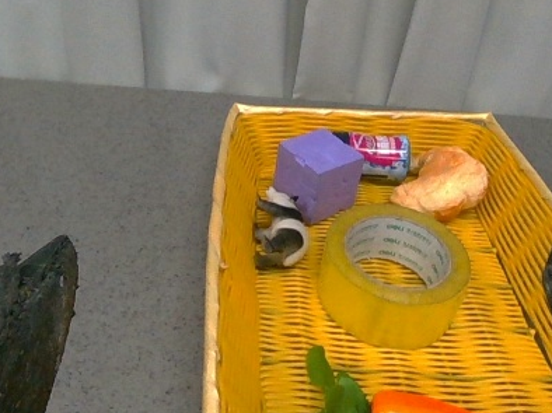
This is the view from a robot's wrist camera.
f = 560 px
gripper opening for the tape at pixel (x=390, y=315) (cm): 10.4
